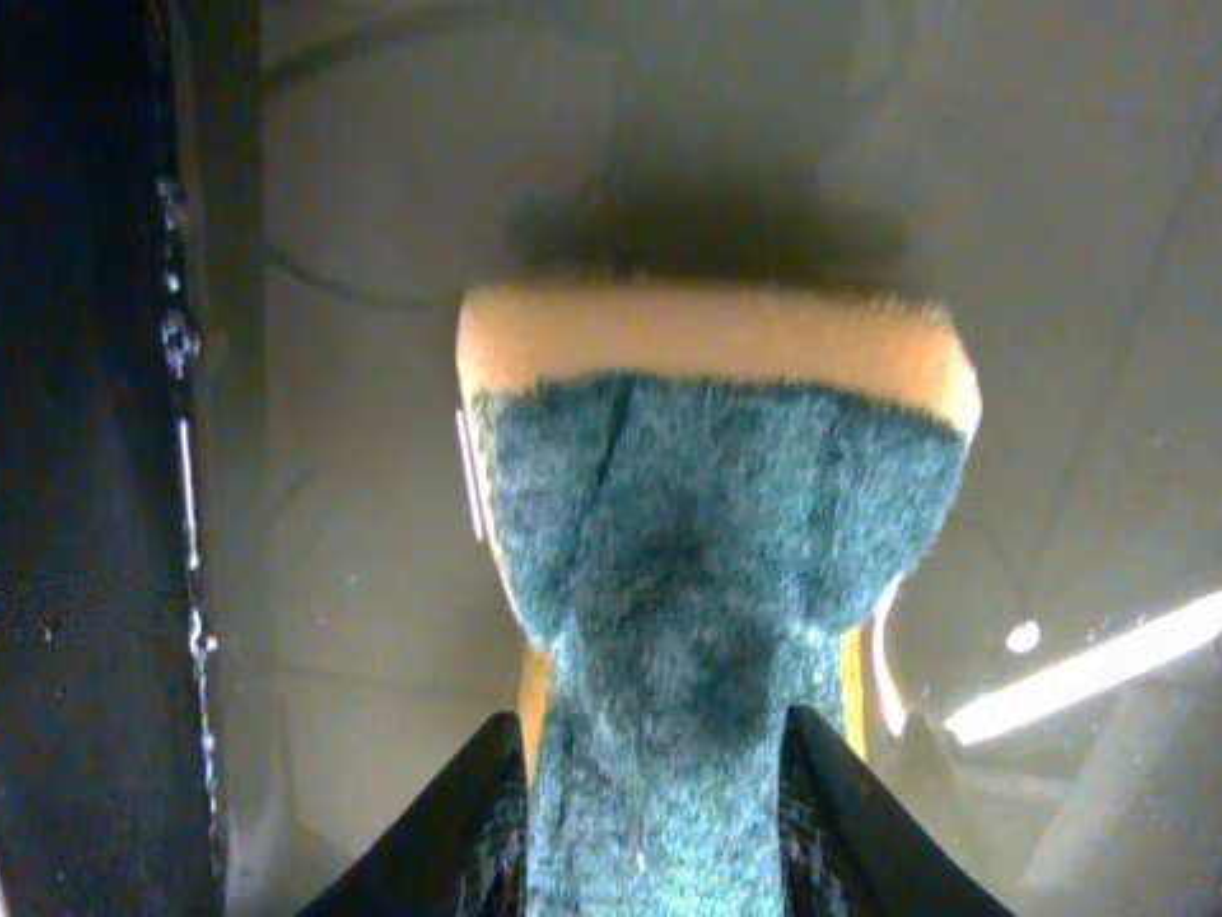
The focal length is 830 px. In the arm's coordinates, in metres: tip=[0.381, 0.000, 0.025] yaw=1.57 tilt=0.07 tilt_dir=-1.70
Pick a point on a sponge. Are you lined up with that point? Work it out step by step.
Sponge: at (721, 429)
Going straight down, the gripper lands at: (651, 750)
Gap right in the image ≈ 0.007 m
Gap up in the image ≈ 0.039 m
Image right, in the arm's axes = (cos(yaw), sin(yaw)) = (cos(1.57), sin(1.57)) = (0.001, 1.000)
Image up, in the arm's axes = (-sin(yaw), cos(yaw)) = (-1.000, 0.001)
Move = gap right × image right + gap up × image up = 0.007 × (0.001, 1.000) + 0.039 × (-1.000, 0.001) = (-0.039, 0.007) m
Target = tip + move = (0.381, 0.000) + (-0.039, 0.007) = (0.342, 0.007) m
Length of the move = √((-0.039)² + 0.007²) = 0.040 m
Lined up (within 0.02 m)? 0.040 ≥ 0.02, so no
